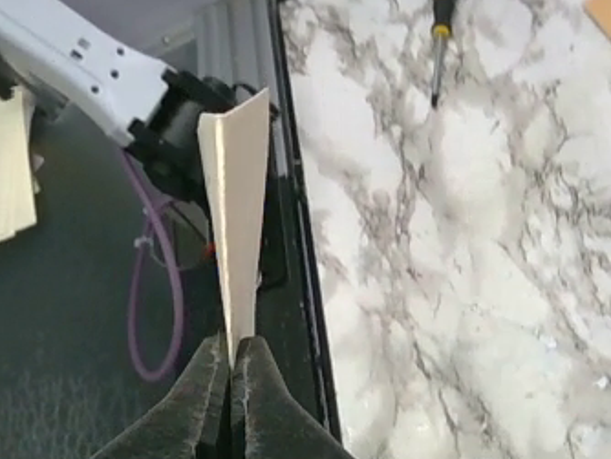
> Need depth of the surface at (116, 22) from the camera. Use centimetres. Number only.
83.4
> Give me the range from the camera to the surface at (202, 97). Use centimetres. Number only.
53.7
> Could you estimate how far the surface at (6, 417) is from the camera? Use centimetres. Number only.
67.0
> Any idea how far the surface at (394, 309) is from the surface at (32, 24)? Use centimetres. Number only.
33.0
> What's the distance from my viewpoint to the surface at (32, 24)? Use centimetres. Number only.
49.5
> Between the surface at (233, 410) and the surface at (6, 417), what's the distance? Use centimetres. Number only.
65.2
> How far does the surface at (81, 37) lie from the point of view of this shot? Use centimetres. Number only.
51.0
